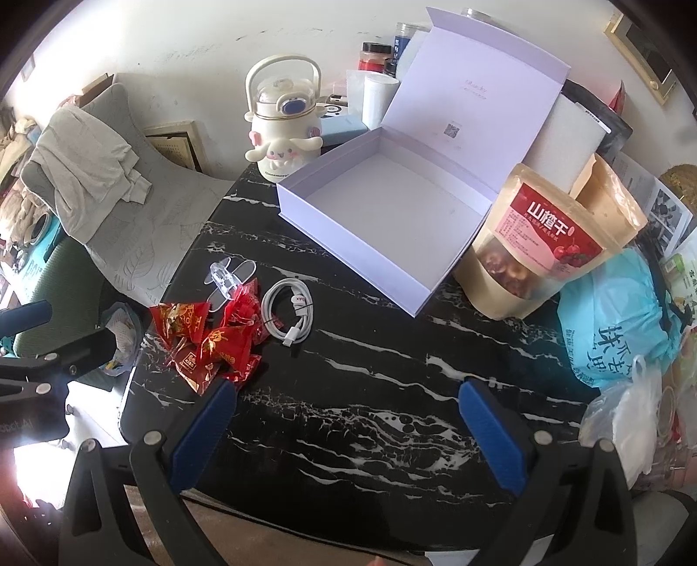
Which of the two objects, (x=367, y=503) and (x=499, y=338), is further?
(x=499, y=338)

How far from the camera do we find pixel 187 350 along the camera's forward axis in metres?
0.246

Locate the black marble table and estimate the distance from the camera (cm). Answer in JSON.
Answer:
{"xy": [374, 418], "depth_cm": 24.3}

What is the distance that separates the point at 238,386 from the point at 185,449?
0.605 feet

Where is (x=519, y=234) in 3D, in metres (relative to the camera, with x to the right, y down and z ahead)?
(0.162, -0.063, 0.207)

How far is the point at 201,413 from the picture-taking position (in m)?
0.078

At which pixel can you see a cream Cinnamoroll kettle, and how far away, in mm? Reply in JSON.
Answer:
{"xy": [283, 135], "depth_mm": 272}

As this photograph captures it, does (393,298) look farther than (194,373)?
Yes

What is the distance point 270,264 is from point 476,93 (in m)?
0.376

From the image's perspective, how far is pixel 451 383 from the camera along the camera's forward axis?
0.261m

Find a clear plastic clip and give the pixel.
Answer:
[227,276]

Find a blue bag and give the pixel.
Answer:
(618,322)

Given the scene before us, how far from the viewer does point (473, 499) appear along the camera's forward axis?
0.205 m

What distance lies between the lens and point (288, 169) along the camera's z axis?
0.315 metres

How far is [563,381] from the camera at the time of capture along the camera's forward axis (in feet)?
0.863

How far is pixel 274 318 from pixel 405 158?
12.71 inches

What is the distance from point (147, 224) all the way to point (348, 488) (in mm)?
838

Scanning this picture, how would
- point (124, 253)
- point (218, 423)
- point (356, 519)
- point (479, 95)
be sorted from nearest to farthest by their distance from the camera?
1. point (218, 423)
2. point (356, 519)
3. point (479, 95)
4. point (124, 253)

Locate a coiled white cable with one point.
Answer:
[289, 311]

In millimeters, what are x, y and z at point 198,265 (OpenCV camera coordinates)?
(-188, -45, 301)

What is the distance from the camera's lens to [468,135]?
299 mm

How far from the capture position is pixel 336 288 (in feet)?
0.980
